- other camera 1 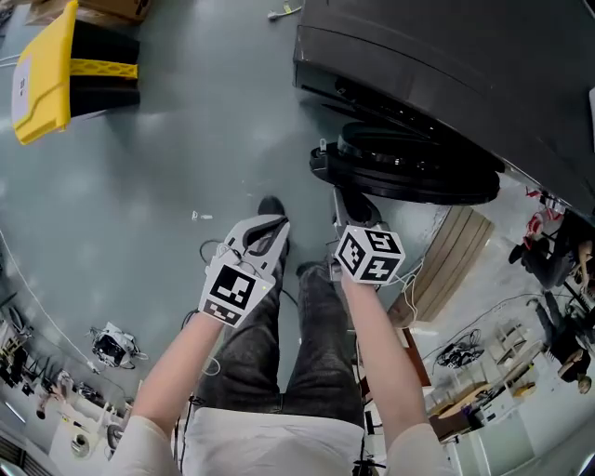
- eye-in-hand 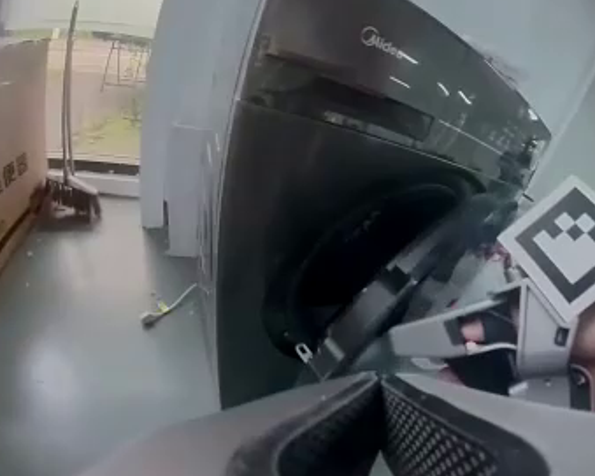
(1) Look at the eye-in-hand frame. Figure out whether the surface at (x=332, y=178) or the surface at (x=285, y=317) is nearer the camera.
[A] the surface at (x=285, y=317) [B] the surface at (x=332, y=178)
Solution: B
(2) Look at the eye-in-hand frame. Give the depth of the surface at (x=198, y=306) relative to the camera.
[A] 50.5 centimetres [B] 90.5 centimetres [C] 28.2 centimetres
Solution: B
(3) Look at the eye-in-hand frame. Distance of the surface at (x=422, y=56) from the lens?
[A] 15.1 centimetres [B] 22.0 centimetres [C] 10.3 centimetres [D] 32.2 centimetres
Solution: B
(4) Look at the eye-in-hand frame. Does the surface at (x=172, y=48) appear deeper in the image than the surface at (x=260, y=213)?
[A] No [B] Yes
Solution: B
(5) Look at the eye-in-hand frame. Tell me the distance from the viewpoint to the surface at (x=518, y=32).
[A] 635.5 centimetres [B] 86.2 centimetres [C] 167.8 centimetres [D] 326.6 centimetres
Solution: B
